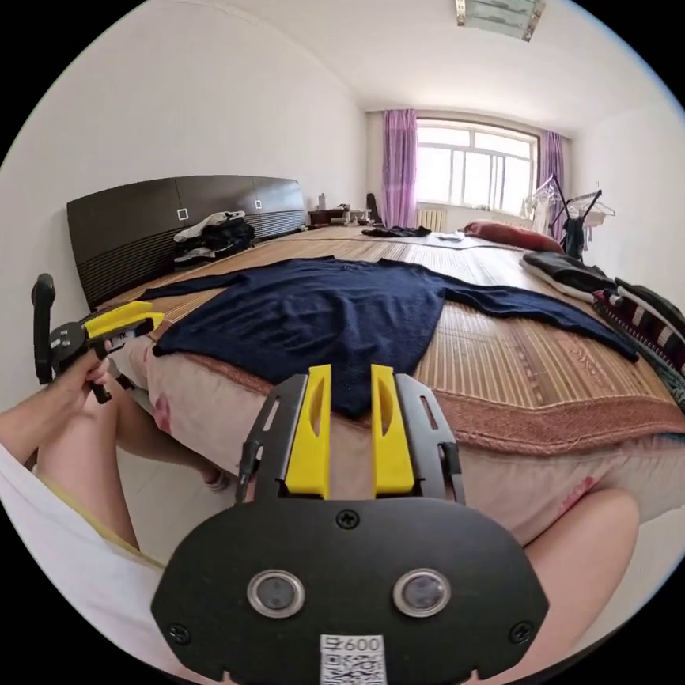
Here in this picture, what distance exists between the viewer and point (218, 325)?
0.433 m

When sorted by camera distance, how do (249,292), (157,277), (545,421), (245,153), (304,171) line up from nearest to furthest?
1. (545,421)
2. (249,292)
3. (157,277)
4. (245,153)
5. (304,171)

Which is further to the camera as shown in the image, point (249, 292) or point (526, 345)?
point (249, 292)

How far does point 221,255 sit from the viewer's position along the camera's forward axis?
1147mm

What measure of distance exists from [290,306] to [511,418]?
18.19 inches

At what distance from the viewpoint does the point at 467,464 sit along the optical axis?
188 millimetres

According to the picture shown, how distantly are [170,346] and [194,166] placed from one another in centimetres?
182.2

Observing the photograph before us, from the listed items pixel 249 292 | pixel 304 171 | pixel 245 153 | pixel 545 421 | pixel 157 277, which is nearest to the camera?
pixel 545 421

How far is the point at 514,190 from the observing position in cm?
309.4

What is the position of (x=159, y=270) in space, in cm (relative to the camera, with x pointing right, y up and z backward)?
(-124.5, 47.8, -117.0)

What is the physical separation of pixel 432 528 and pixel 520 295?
0.645 metres

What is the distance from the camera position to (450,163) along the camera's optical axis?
3469mm

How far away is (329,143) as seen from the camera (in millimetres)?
2723

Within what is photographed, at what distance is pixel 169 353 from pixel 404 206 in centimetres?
509.2

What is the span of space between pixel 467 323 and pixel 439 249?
2.840ft

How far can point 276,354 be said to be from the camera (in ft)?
1.144

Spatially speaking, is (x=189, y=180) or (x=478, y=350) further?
(x=189, y=180)

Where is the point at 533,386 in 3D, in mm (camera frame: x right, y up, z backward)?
(276, -64, -246)

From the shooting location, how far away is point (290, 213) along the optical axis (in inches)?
93.30

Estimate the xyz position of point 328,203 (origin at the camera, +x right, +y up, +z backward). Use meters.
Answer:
(-0.239, 2.206, -3.155)

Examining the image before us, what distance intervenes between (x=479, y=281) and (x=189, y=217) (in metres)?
1.879

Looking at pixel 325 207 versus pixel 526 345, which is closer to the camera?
pixel 526 345

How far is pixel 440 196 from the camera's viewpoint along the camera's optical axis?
3961 mm
